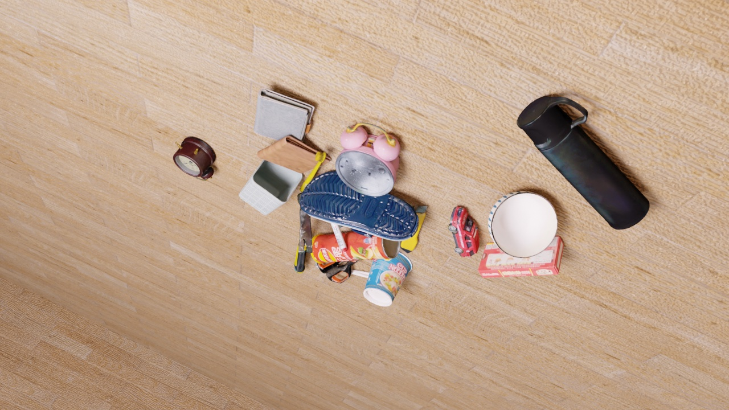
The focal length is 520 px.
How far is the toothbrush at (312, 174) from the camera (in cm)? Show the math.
Edges: (321, 151), (303, 191)
Physical size parallel to the image plane ≈ 9.1 cm
Apparent size = √((321 - 303)² + (191 - 151)²) = 44 px
Depth = focal length × physical size / apparent size = 520 × 9.1 / 44 = 107.5 cm
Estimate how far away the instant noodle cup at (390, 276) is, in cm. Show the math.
Edges: (400, 252), (370, 302)
Physical size parallel to the image plane ≈ 13.6 cm
Apparent size = √((400 - 370)² + (302 - 252)²) = 58 px
Depth = focal length × physical size / apparent size = 520 × 13.6 / 58 = 121.9 cm
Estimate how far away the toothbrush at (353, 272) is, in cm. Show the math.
Edges: (316, 266), (369, 275)
Physical size parallel to the image plane ≈ 14.0 cm
Apparent size = √((369 - 316)² + (275 - 266)²) = 54 px
Depth = focal length × physical size / apparent size = 520 × 14.0 / 54 = 134.8 cm
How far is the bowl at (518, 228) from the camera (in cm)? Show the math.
Edges: (487, 224), (557, 224)
Physical size parallel to the image plane ≈ 12.4 cm
Apparent size = 557 - 487 = 70 px
Depth = focal length × physical size / apparent size = 520 × 12.4 / 70 = 92.1 cm
